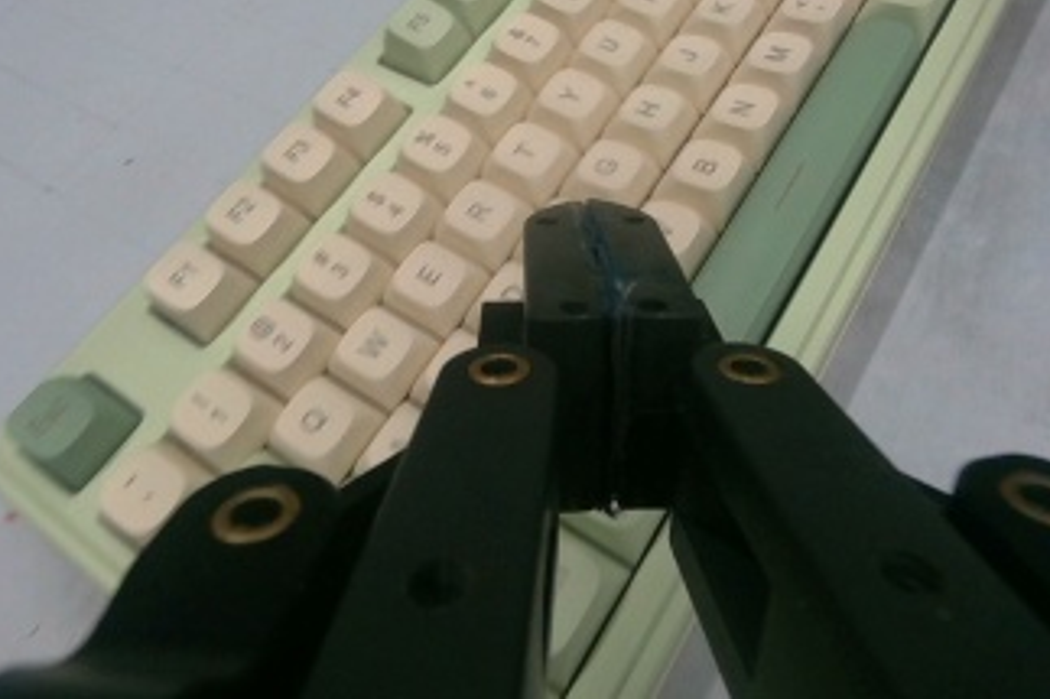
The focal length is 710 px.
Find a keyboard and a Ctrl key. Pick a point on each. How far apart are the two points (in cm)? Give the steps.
Keyboard: at (690, 69), depth ≈ 16.7 cm
Ctrl key: at (69, 424), depth ≈ 13.9 cm
Difference across the image ≈ 15.2 cm
Depth difference = 16.7 - 13.9 = 2.8 cm
Total distance = √(difference across the image² + depth difference²) = √(15.2² + 2.8²) = 15.5 cm
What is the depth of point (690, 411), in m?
0.081
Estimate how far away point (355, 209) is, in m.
0.156
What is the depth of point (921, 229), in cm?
17.1
